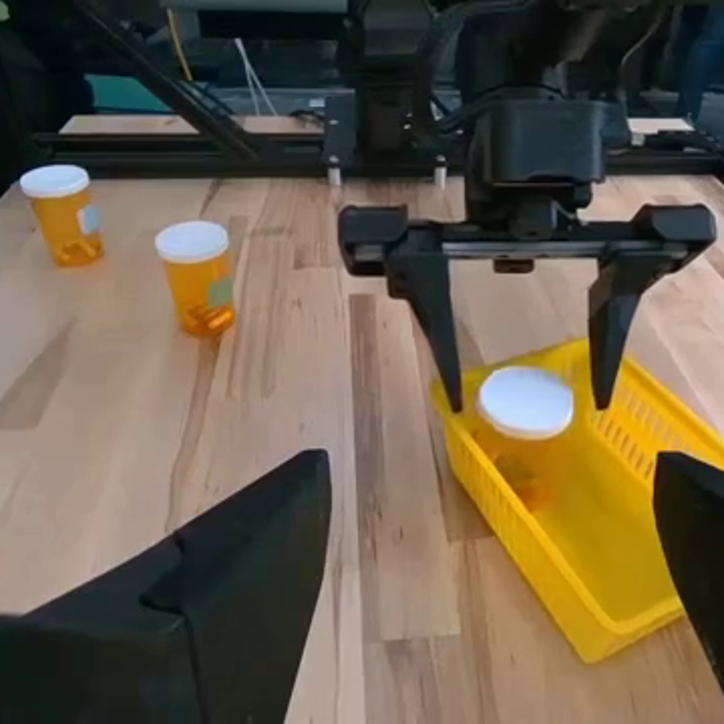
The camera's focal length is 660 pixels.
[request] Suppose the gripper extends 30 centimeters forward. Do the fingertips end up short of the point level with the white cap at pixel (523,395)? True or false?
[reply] false
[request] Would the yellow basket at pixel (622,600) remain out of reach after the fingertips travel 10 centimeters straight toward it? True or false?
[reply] true
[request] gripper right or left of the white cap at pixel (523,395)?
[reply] left
